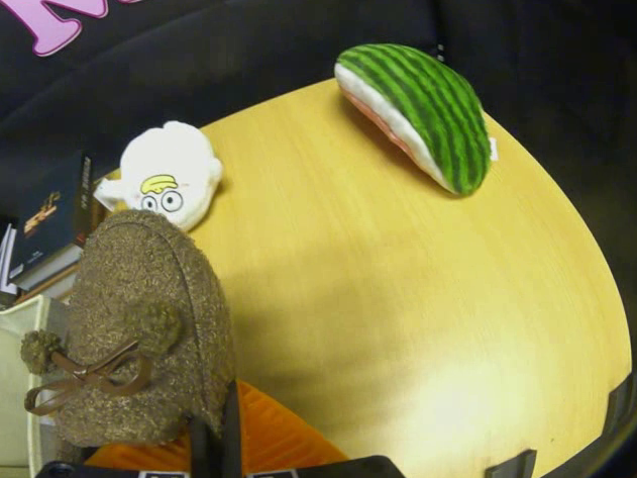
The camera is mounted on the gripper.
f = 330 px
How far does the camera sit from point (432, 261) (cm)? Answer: about 35.6 cm
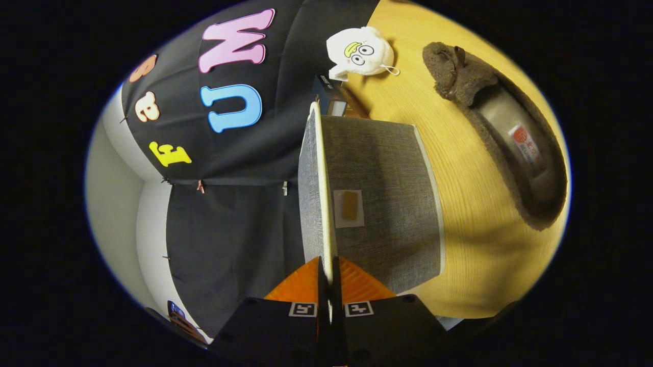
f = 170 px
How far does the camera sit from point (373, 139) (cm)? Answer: about 19.6 cm
